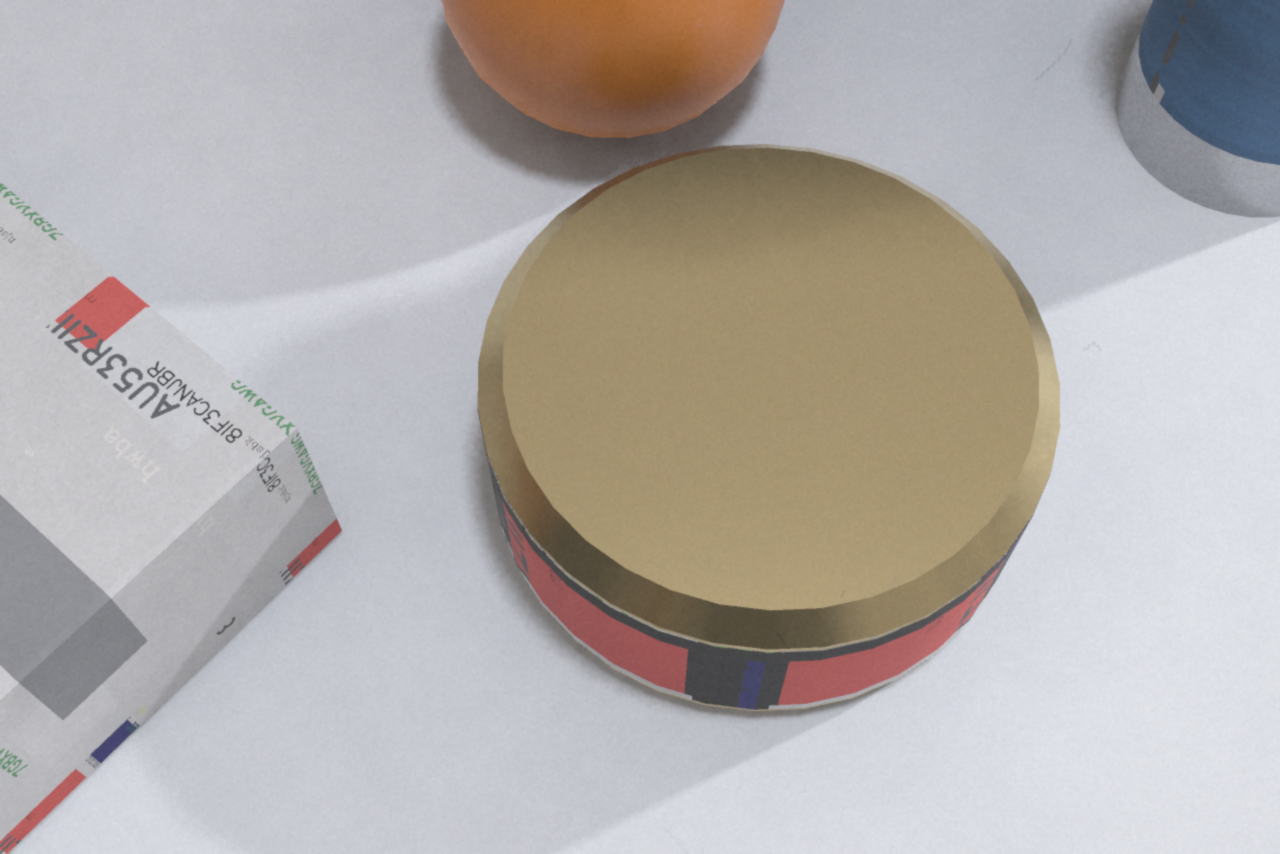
Note to self: check how much farther the spot at 1030,167 is from the camera than the can at 764,423. Reply in plain English.
The depth gap between the can at 764,423 and the farther spot at 1030,167 is 0.065 m.
Give the depth of the spot at 161,233 relative to the camera. Reply in plain English.
In camera coordinates, the spot at 161,233 has a depth of 0.262 m.
Is the spot at 242,131 located more distant from the camera compared to the spot at 578,435? (Y/N)
Y
Determine the distance from the spot at 161,233 to the can at 764,423. Reply in plain English.
Measured in 3D, the distance from the spot at 161,233 to the can at 764,423 is 0.124 m.
Say the depth of the spot at 502,32. Reply in plain English.
From the lens, the spot at 502,32 is about 0.237 m away.
Checking: how far is the spot at 198,362 from my camera right now? Reply in plain English.
The distance from the camera to the spot at 198,362 is 0.207 m.
